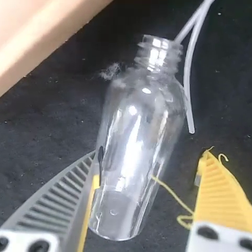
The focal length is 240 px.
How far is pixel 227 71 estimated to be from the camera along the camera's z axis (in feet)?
0.45

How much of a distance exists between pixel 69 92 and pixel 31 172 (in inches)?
2.86

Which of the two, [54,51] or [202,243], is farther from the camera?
[54,51]

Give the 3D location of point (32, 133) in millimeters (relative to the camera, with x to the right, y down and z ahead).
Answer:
(-66, 5, 169)

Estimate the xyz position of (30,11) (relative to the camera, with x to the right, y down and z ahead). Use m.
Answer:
(-0.055, -0.065, 0.136)

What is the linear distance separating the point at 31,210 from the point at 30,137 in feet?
0.31

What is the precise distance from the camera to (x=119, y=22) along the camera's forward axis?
135 millimetres

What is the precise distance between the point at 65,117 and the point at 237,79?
0.11 meters

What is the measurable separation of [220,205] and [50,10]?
3.65 inches

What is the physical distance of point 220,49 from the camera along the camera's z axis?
0.13 metres

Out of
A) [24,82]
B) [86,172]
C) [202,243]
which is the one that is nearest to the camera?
[202,243]

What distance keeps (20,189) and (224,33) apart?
0.590 ft

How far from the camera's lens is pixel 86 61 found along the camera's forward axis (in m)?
0.14

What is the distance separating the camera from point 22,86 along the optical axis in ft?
0.51

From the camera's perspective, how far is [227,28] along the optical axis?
13.0cm

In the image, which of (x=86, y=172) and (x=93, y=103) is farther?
(x=93, y=103)

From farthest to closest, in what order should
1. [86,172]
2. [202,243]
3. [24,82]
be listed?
[24,82] → [86,172] → [202,243]

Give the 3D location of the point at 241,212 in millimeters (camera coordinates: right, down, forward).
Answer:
(42, 31, 87)

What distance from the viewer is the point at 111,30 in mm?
137

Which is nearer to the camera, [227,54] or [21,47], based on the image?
[21,47]

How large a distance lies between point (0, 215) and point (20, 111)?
0.327ft

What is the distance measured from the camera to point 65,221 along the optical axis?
0.09m

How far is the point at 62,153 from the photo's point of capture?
0.566ft
